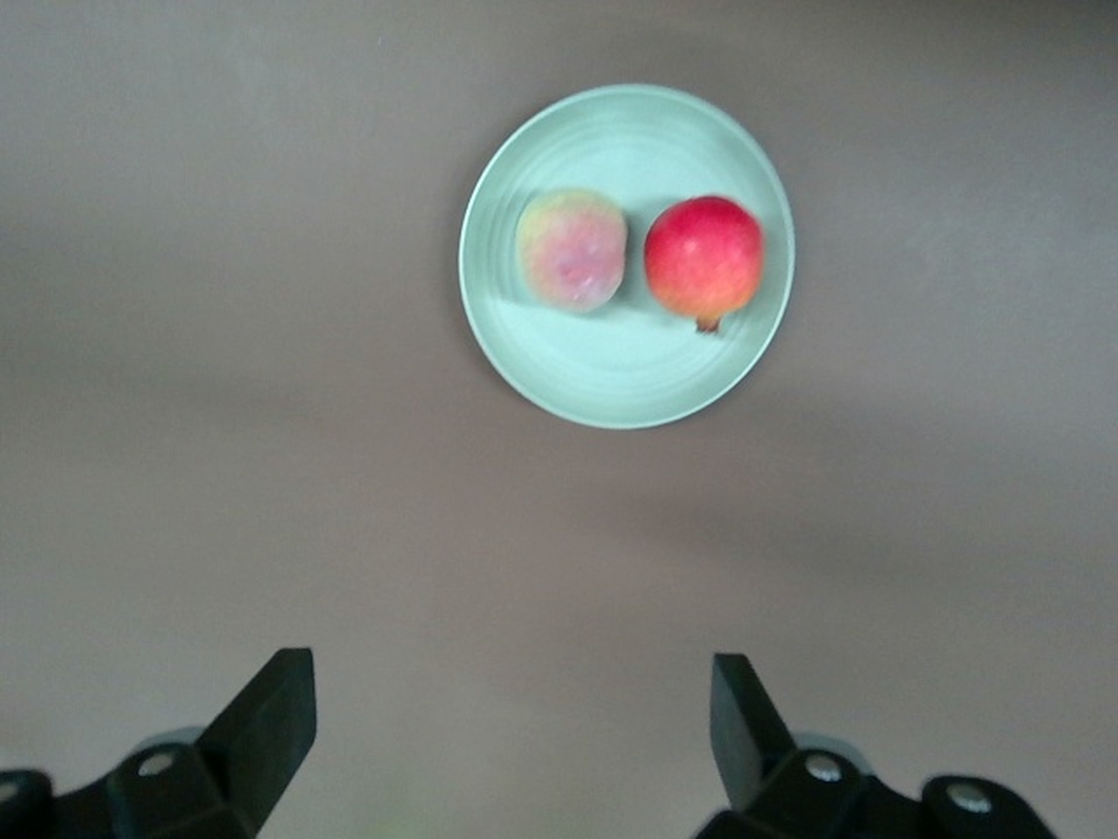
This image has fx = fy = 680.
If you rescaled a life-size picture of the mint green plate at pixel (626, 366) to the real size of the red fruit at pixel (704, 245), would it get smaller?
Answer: yes
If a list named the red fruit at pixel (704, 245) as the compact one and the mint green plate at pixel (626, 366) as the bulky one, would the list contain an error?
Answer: no
